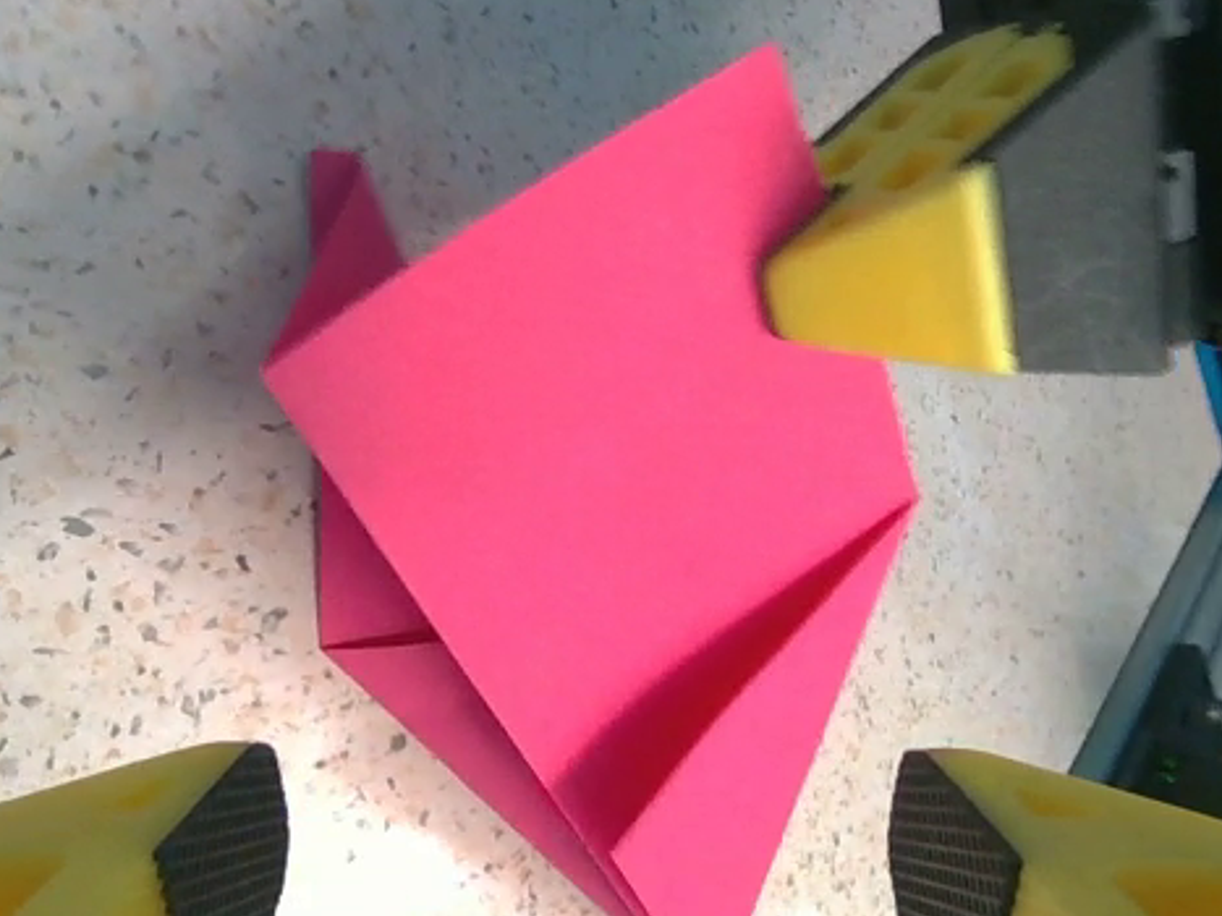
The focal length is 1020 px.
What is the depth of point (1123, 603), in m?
0.461
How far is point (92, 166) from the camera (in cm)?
17.7
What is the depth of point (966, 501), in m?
0.373
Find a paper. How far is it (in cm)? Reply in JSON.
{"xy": [616, 509], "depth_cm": 17.0}
